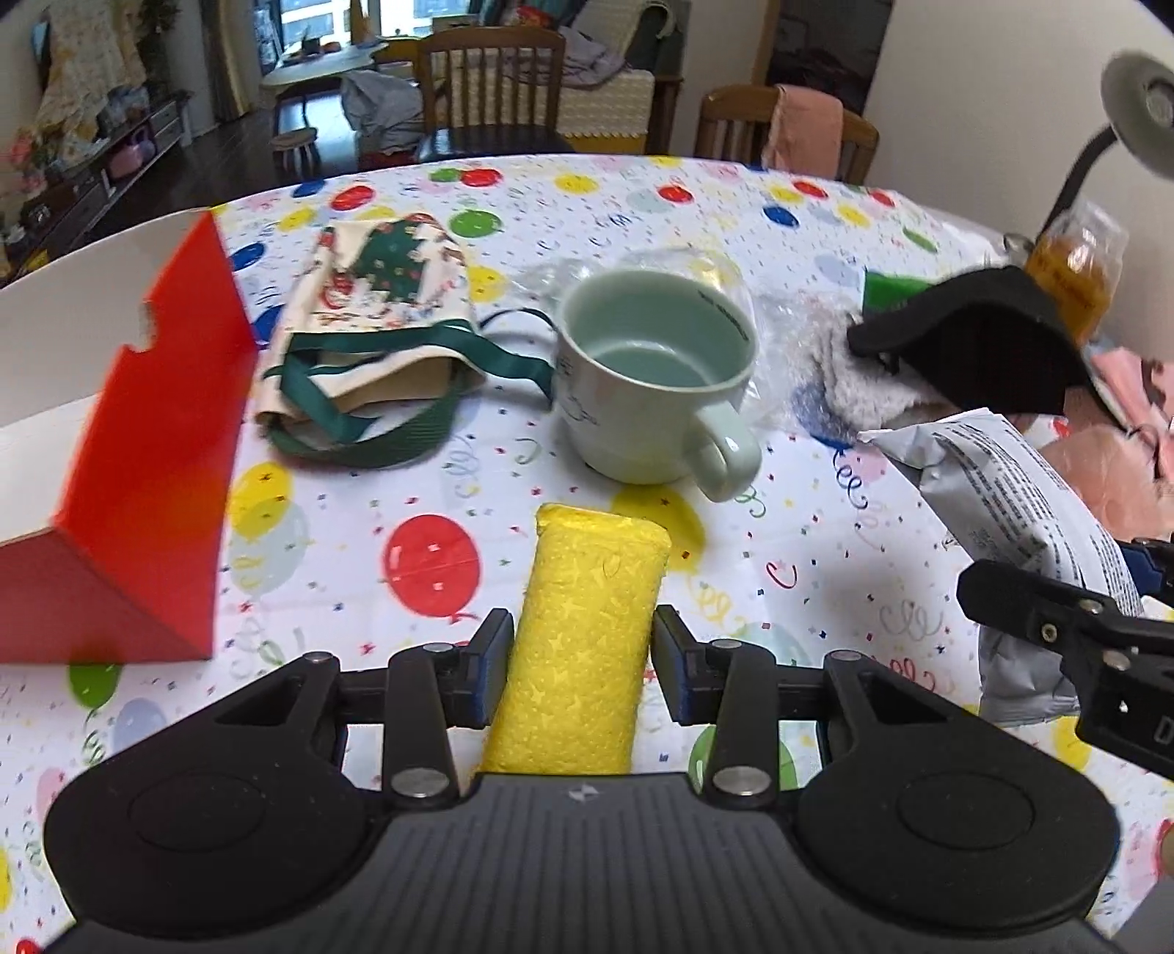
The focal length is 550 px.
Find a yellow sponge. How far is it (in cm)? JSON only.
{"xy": [564, 717], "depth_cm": 12.6}
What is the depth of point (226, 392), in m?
0.243
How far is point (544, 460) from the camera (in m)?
0.264
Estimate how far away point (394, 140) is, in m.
1.892
